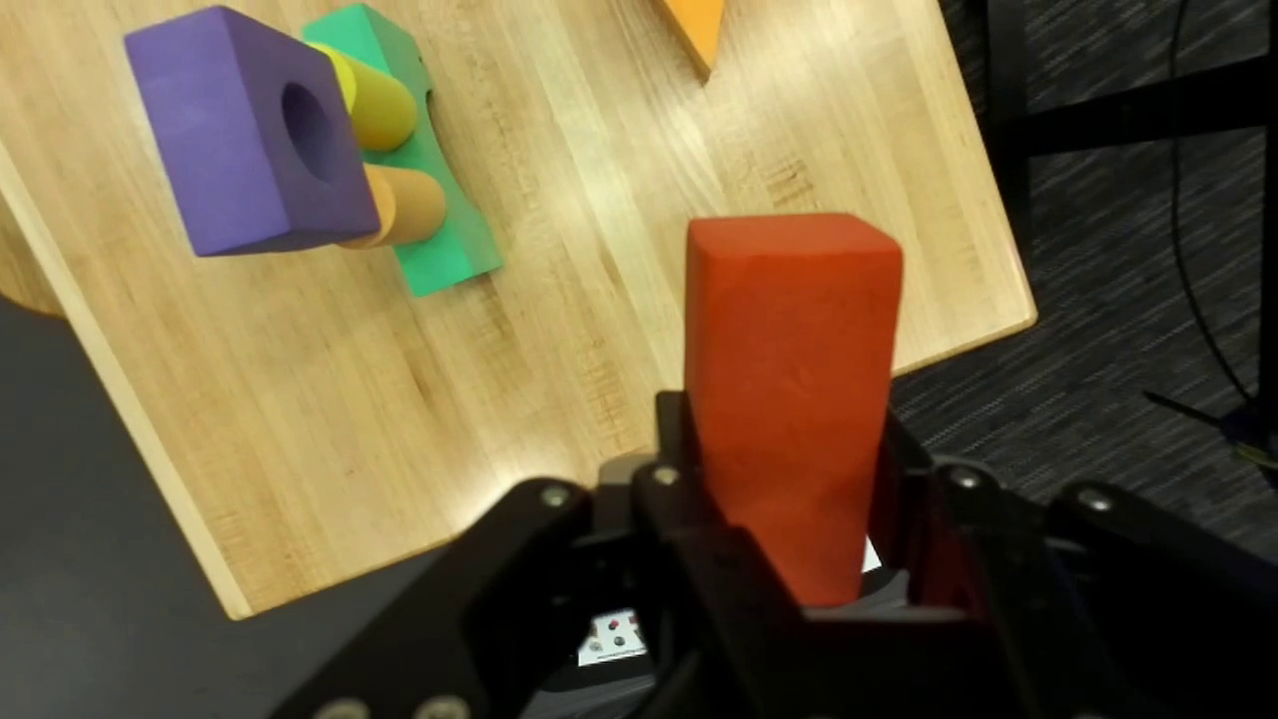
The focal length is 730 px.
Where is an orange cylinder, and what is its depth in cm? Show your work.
Position in the image: (403, 206)
Edges: (390, 245), (400, 168)
Size in pixels = sqrt((400 - 390)^2 + (245 - 168)^2) = 78 px
Real size: about 3.6 cm
Distance = focal length * real size / size in pixels = 730 * 3.6 / 78 = 33.7 cm
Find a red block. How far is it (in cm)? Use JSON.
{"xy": [793, 380], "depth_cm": 13.6}
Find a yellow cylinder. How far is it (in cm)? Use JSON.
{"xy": [377, 105], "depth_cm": 33.9}
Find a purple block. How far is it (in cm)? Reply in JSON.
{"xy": [215, 139], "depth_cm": 24.3}
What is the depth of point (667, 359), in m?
0.483
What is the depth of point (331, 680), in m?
0.080
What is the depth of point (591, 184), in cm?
46.4
